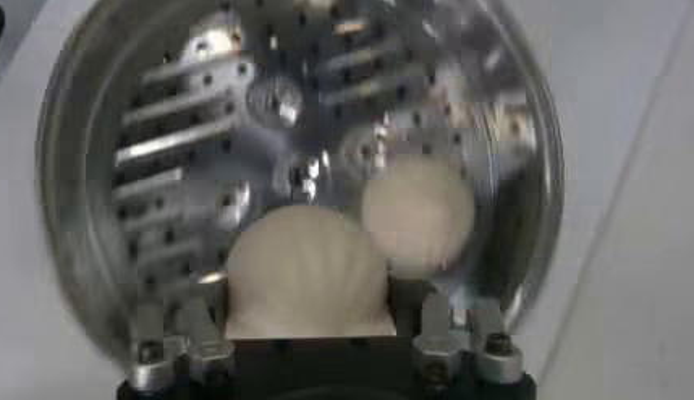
The depth offset of the spot at pixel (570, 154) relative to the spot at pixel (227, 83) is 24.7 centimeters.
The depth offset of the spot at pixel (620, 389) relative to the spot at pixel (327, 151) is 22.3 centimeters.
The depth offset of the spot at pixel (547, 324) relative to the spot at pixel (371, 42) is 21.2 centimeters.
